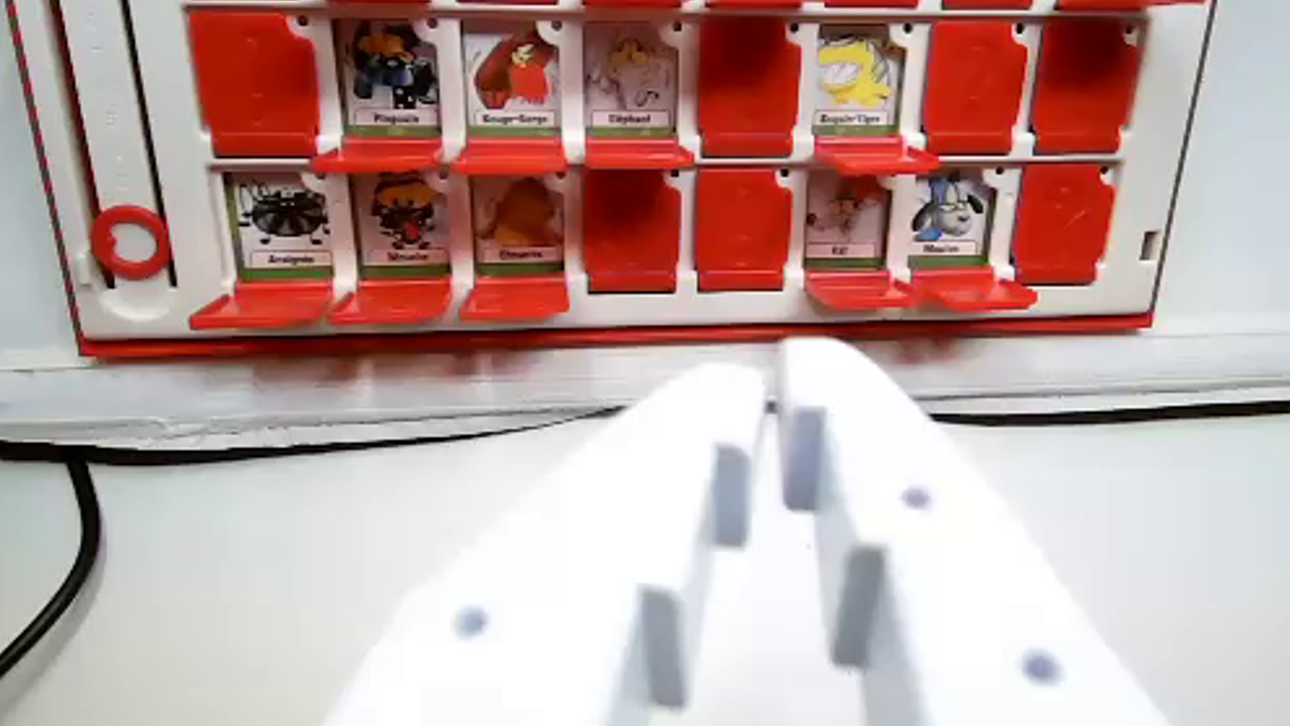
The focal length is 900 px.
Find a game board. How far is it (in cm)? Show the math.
Pixel: (617, 27)
Endpoints: (14, 20), (1208, 20)
Span in the image = 1208 - 14 = 1194 px
Real span ≈ 31.4 cm
Depth = focal length · real span / span in the image = 900 · 31.4 / 1194 = 23.7 cm
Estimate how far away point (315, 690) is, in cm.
23.3
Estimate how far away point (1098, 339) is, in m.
0.287
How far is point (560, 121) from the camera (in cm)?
25.0
